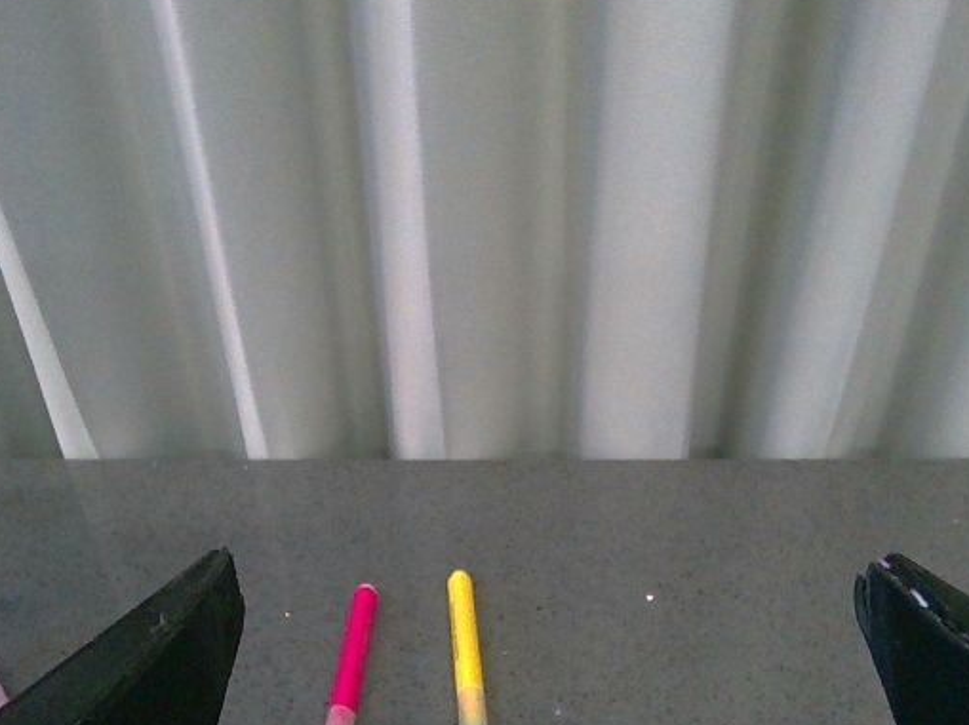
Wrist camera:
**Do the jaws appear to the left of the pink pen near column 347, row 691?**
No.

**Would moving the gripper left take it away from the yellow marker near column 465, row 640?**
No.

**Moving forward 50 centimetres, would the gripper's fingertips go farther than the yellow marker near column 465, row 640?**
Yes.

